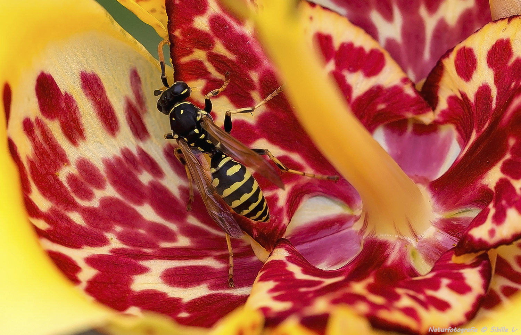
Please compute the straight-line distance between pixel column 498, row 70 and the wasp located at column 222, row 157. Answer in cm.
2.6 centimetres
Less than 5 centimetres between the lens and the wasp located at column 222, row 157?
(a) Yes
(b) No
b
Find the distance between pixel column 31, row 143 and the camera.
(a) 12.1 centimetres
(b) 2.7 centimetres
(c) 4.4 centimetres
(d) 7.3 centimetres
d
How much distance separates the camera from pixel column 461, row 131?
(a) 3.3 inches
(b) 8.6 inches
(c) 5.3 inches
a
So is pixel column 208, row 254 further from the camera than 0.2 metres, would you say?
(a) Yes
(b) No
b
